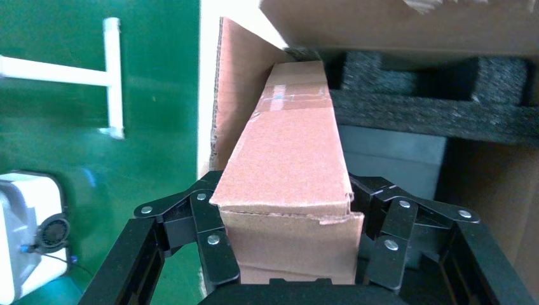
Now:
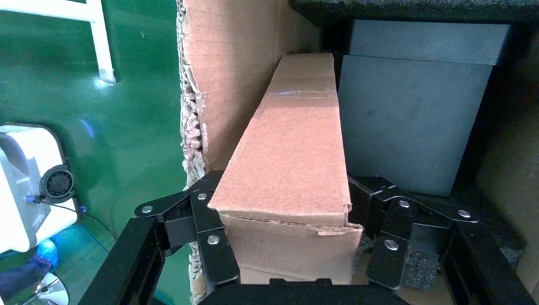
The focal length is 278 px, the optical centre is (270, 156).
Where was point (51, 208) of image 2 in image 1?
[42, 258]
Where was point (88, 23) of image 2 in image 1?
[106, 87]
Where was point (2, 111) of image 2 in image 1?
[10, 160]
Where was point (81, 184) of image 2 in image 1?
[77, 233]
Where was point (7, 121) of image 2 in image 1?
[14, 169]
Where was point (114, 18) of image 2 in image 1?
[129, 83]
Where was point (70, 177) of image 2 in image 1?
[66, 226]
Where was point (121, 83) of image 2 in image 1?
[129, 139]
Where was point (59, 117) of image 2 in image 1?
[65, 167]
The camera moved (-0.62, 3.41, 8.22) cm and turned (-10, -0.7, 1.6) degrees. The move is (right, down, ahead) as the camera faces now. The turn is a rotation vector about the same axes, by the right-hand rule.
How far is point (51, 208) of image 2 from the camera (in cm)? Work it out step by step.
Same point in image 1: (42, 258)
Lens distortion: small
Corrected for the turn = (42, 258) rotated by (10, 0.7, -1.6) degrees = (60, 211)
Parallax in x = 60 - 51 = 9 px, too small to triangulate
Estimated depth ≈ 151.5 cm
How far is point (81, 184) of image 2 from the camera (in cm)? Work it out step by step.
Same point in image 1: (77, 233)
Lens distortion: small
Corrected for the turn = (77, 233) rotated by (10, 0.7, -1.6) degrees = (90, 187)
Parallax in x = 90 - 81 = 9 px, too small to triangulate
Estimated depth ≈ 174.6 cm
